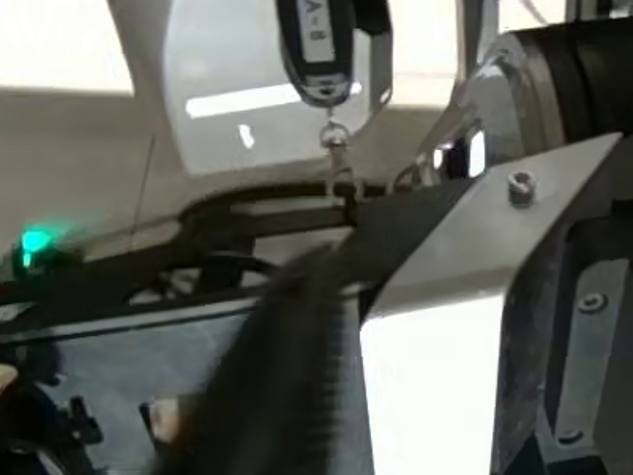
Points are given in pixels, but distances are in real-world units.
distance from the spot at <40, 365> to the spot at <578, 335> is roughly 18.2 cm
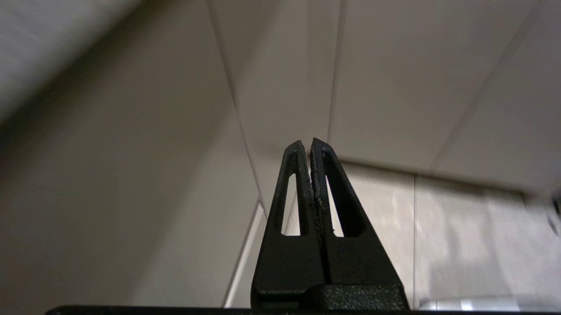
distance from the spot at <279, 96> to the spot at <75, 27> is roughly 36.1 cm
